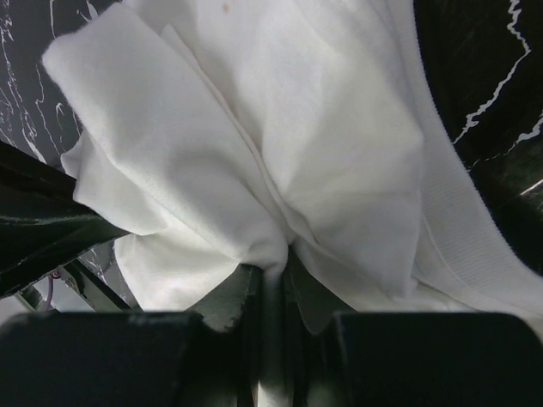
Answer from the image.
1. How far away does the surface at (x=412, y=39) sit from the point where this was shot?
I'd estimate 3.2 inches.
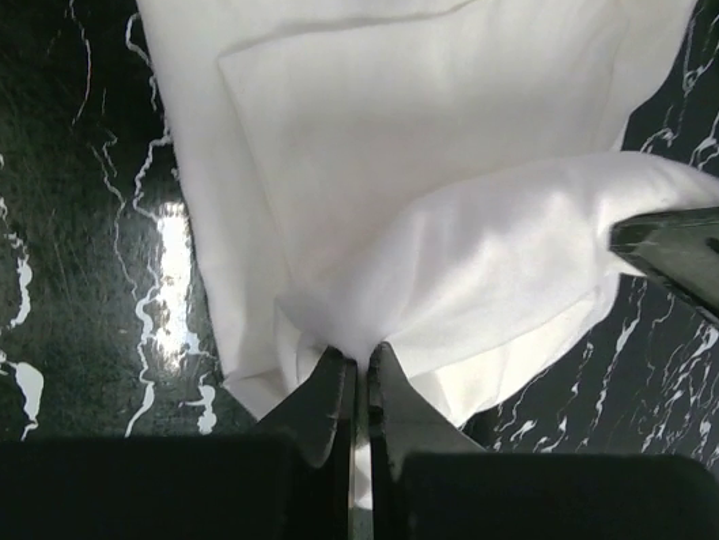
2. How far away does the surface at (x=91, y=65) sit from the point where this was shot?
I'd estimate 6.8 inches.
